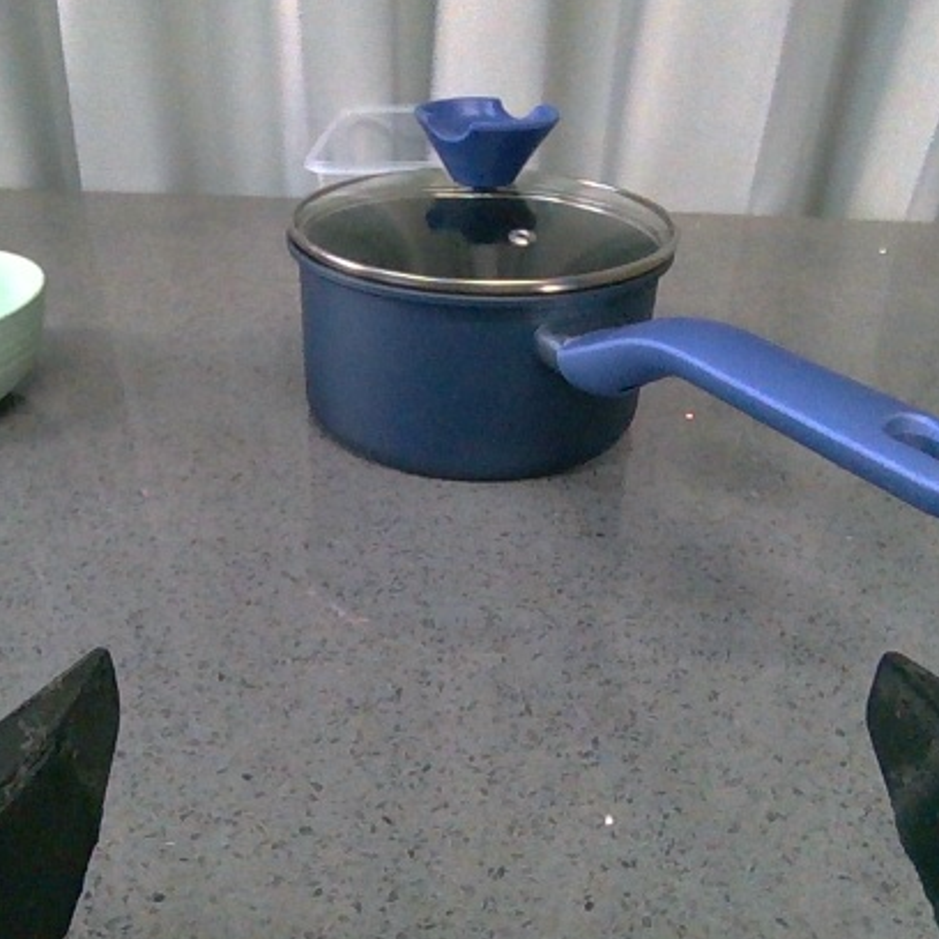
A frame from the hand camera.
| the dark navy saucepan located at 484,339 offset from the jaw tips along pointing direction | 10.1 in |
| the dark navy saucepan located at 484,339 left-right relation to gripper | Right |
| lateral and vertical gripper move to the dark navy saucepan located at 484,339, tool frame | Right by 0.9 in, down by 2.5 in |
